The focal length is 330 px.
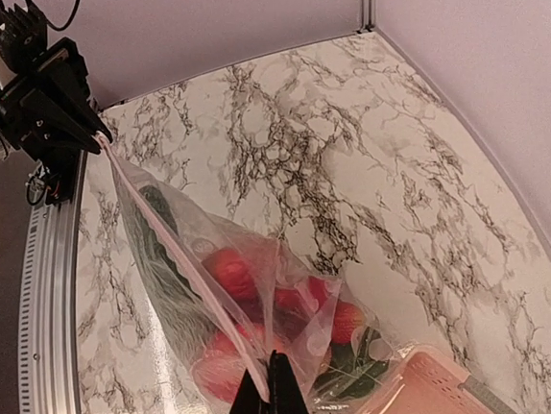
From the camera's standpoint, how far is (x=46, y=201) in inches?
21.73

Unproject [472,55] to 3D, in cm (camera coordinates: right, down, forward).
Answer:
(33.5, -25.2, 45.0)

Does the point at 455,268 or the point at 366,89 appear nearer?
the point at 455,268

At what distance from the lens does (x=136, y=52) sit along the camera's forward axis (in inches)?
26.29

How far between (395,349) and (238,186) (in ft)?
1.060

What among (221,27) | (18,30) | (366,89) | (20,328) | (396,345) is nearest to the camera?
(18,30)

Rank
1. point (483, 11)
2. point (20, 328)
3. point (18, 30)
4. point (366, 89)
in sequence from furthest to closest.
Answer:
point (366, 89), point (20, 328), point (483, 11), point (18, 30)

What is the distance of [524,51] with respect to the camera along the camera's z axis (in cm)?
33.6

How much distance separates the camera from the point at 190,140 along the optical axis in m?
0.579

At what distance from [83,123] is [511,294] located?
1.712 feet

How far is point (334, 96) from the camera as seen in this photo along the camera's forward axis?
1.928ft

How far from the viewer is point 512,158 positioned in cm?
44.0

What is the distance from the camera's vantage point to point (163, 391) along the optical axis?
358 millimetres

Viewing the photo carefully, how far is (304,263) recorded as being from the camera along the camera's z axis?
427mm

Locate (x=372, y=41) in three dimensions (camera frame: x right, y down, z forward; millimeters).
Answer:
(227, -376, 674)

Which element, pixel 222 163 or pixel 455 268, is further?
pixel 222 163

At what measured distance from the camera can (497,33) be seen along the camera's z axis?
0.372 metres

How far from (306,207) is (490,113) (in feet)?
1.160

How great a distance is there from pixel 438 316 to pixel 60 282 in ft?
1.850

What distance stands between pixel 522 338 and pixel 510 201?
208 mm

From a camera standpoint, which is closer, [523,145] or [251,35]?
[523,145]

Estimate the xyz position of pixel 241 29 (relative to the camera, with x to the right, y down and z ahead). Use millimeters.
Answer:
(-76, -418, 701)

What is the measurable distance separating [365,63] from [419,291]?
0.473 meters
